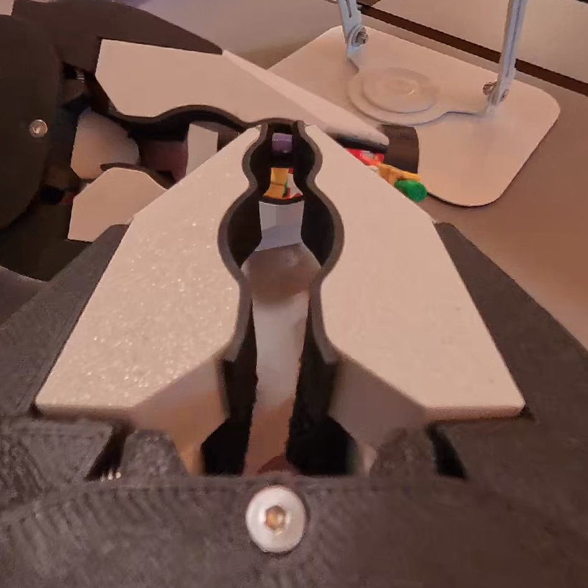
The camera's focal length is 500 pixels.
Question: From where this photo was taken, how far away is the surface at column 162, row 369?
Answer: Approx. 3 in

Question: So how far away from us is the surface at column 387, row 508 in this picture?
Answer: Approx. 2 in

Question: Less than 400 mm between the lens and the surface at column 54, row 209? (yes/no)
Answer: Yes

